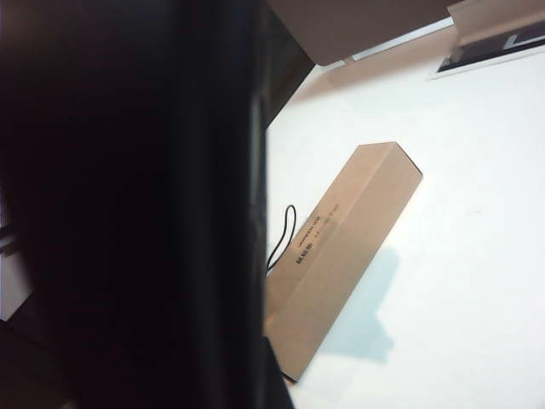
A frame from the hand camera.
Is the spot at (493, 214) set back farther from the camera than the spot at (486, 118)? no
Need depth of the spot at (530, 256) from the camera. Maybe 336 mm.
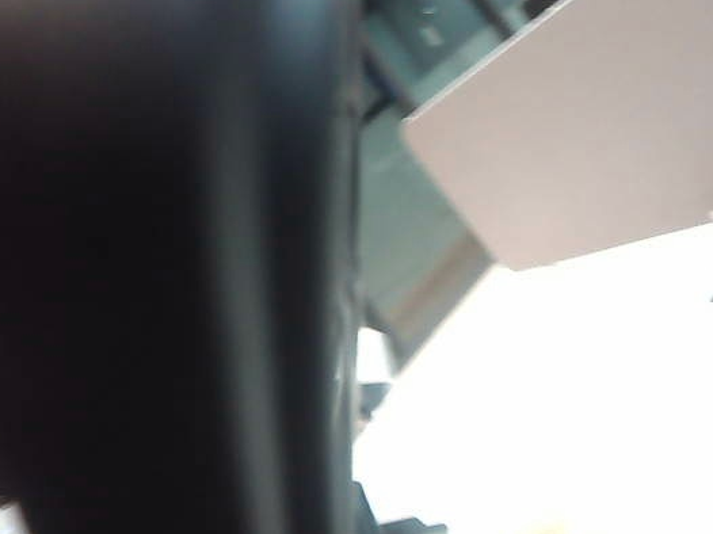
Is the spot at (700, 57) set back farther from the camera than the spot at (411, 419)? no
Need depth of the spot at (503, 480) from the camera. Maybe 651 mm.
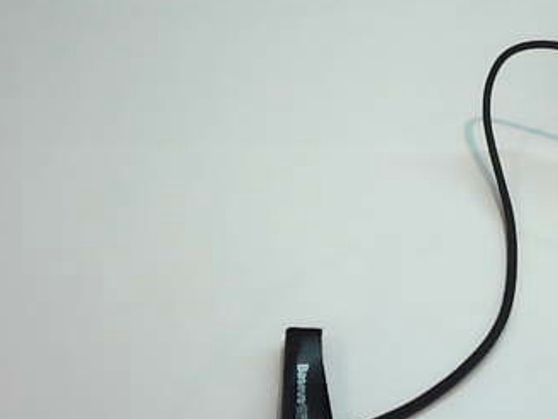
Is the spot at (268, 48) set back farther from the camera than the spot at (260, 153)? yes
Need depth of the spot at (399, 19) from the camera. Maybe 434 mm.
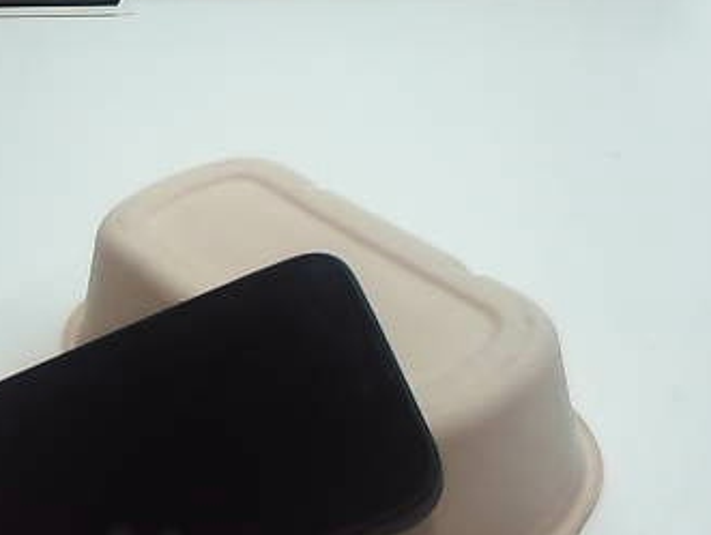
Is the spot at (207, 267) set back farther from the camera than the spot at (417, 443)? yes
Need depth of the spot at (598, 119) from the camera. Maybe 514 mm.
